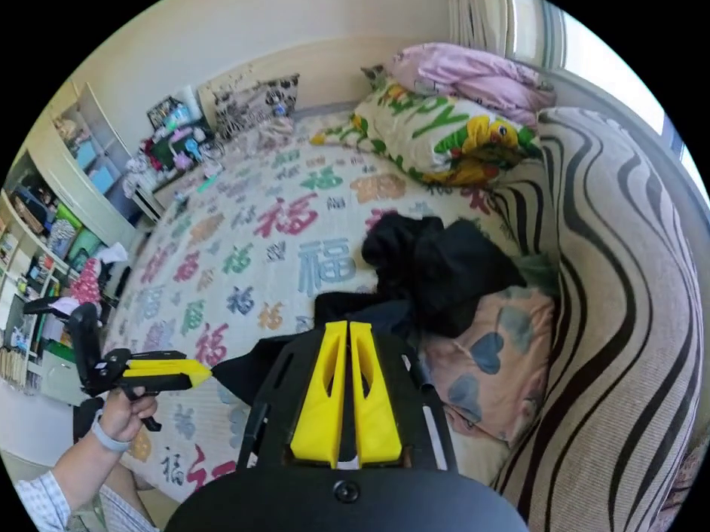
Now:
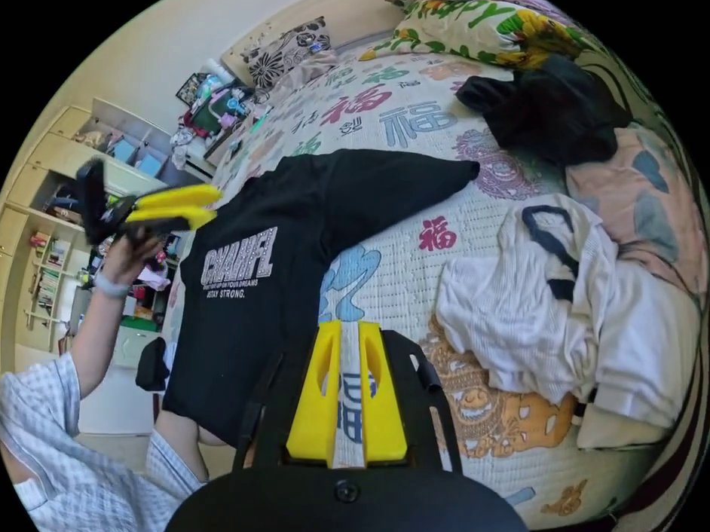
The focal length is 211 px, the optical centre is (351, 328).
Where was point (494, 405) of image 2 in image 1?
hidden
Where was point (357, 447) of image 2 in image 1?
hidden
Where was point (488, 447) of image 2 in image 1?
hidden
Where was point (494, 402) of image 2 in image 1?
hidden
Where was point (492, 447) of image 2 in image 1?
hidden
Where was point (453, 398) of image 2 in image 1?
hidden
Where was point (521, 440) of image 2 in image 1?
hidden
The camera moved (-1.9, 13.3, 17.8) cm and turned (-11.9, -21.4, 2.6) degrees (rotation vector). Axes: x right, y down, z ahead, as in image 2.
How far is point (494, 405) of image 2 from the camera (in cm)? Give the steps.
Same point in image 1: hidden, so can't triangulate
Depth ≈ 17.5 cm
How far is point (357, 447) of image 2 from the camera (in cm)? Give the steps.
Same point in image 1: hidden, so can't triangulate
Depth ≈ 22.6 cm
